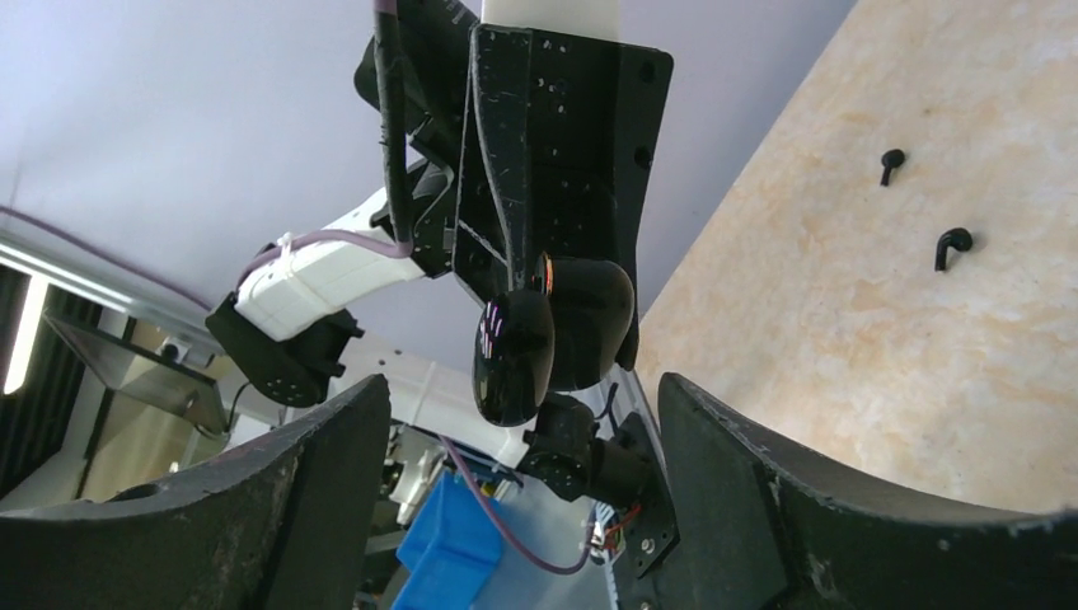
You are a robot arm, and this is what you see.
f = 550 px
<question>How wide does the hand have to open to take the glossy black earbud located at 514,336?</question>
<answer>around 2.4 cm</answer>
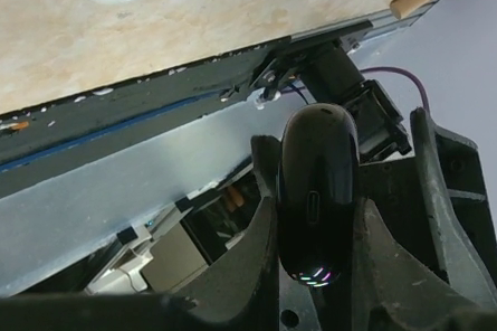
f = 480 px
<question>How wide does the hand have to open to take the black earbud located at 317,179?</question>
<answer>around 2.2 cm</answer>
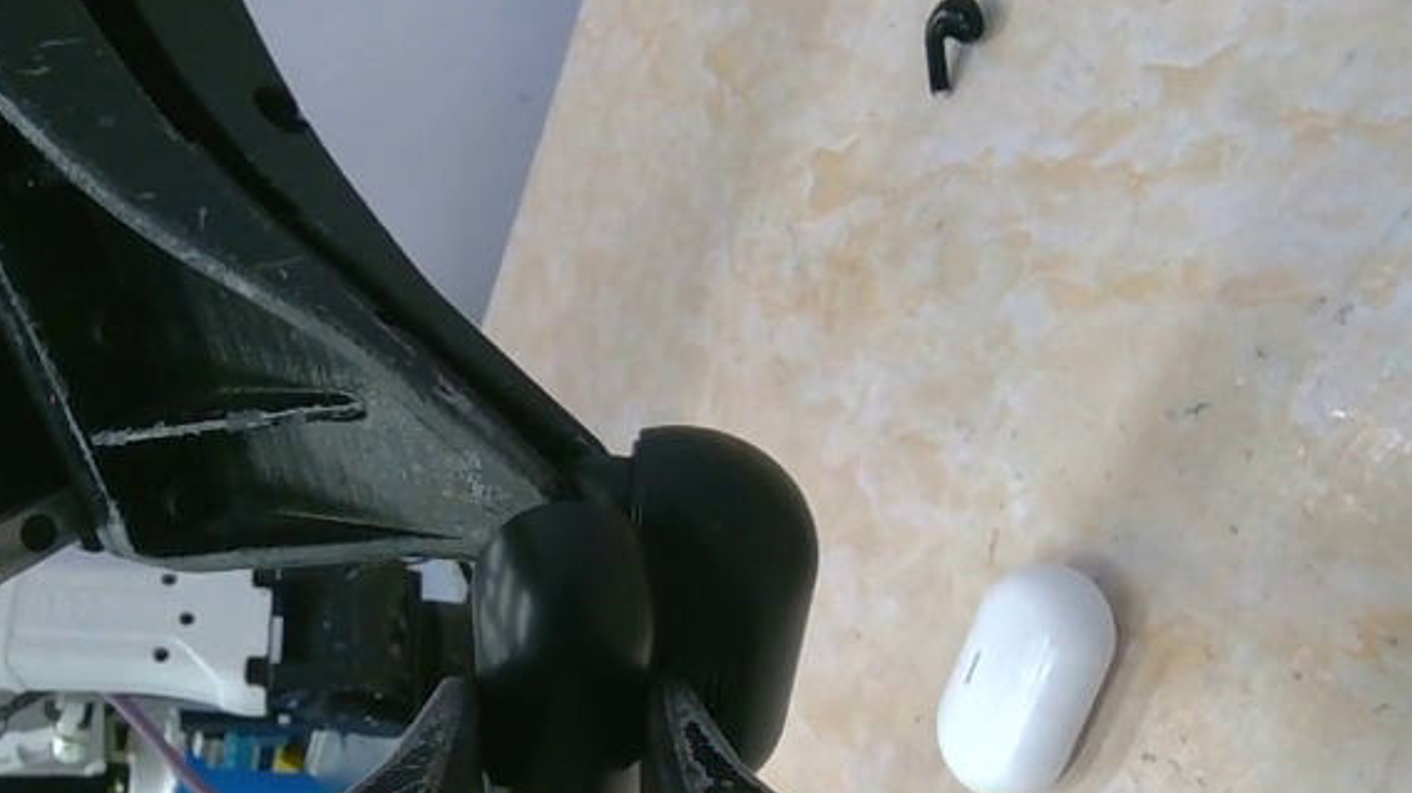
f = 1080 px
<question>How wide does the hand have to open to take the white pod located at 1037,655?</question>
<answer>around 3.6 cm</answer>
